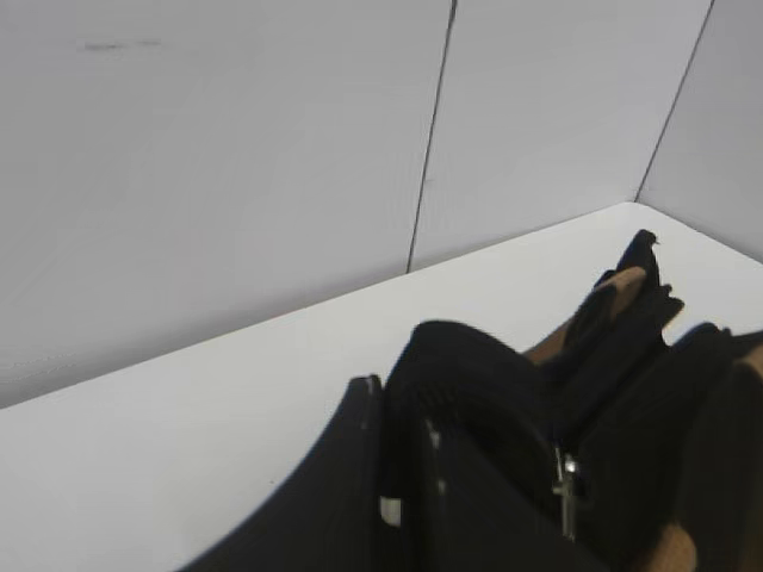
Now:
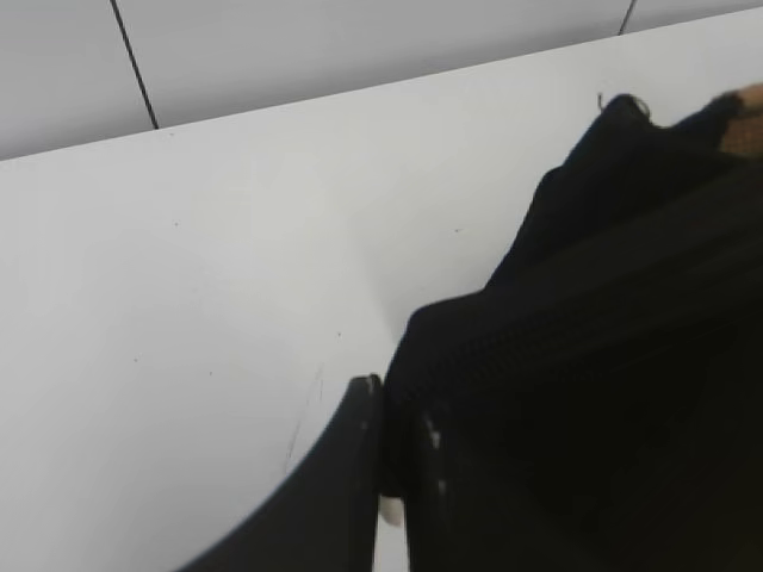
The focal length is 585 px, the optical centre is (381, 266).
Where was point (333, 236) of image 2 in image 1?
[150, 516]
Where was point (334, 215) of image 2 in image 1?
[151, 491]
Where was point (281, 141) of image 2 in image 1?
[96, 419]
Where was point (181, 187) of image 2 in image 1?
out of view
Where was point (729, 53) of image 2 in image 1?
[489, 287]
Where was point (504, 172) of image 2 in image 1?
[318, 417]
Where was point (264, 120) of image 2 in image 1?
[77, 400]
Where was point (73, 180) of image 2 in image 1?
out of view
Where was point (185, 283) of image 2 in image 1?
out of view
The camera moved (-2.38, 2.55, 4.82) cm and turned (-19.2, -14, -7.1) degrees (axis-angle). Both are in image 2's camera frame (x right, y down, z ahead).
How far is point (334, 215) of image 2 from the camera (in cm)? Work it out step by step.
In image 1: (151, 491)
Lens distortion: small
Without the rotation = (151, 491) rotated by (19.2, 14, 7.1) degrees = (302, 260)
Shift in y = 260 − 215 = 45 px
Pixels from centre = 260 − 266 = -6 px
Depth = (focal length × move down − pixels from centre × move ahead) ÷ shift = (585 × 2.55 − (-6) × 4.82) ÷ 45 = (1491.75 − (-28.92)) ÷ 45 = 1520.67 ÷ 45 = 33.8 cm
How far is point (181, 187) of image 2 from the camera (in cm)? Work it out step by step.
In image 1: out of view, so can't triangulate
Depth ≈ 35.3 cm
